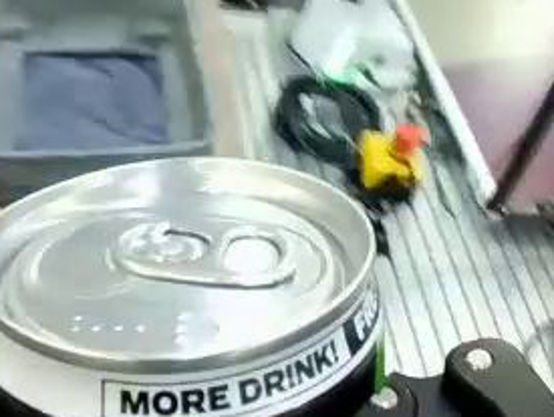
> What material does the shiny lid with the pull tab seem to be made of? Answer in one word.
Metal
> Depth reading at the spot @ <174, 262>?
Roughly 11cm.
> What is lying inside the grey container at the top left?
A piece of blue-grey cloth is lying in the container.
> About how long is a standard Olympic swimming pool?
50 metres
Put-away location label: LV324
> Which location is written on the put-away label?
LV324
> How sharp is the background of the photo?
Blurry and out of focus
